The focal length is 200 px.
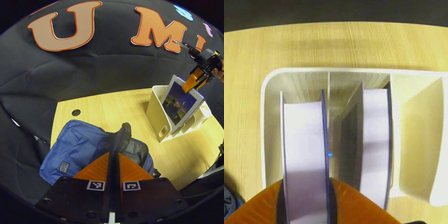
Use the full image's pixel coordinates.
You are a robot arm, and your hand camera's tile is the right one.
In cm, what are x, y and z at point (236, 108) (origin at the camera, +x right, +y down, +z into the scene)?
(-23.2, -0.8, 42.5)

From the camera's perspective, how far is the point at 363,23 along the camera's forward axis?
1.582 ft

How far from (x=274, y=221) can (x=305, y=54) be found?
1.428 feet

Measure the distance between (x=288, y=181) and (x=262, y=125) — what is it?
14.7cm

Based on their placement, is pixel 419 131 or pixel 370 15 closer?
pixel 419 131

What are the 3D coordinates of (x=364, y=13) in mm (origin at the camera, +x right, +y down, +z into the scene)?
(77, -259, 415)

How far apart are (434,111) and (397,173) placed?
0.199m

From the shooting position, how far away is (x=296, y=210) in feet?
0.417

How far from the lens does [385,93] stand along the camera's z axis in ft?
0.674

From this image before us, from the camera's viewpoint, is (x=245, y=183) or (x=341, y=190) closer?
(x=341, y=190)

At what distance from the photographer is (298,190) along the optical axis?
134mm

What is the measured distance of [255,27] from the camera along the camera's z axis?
44.8cm

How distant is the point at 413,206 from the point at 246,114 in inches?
18.26

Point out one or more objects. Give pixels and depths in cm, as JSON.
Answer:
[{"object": "book", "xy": [305, 162], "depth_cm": 14.3}, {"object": "bookshelf", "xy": [274, 119], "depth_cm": 30.2}]

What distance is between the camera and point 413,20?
18.18 inches

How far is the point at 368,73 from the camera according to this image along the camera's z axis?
10.26 inches

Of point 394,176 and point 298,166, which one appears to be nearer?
point 298,166

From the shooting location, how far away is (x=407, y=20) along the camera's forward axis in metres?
0.464
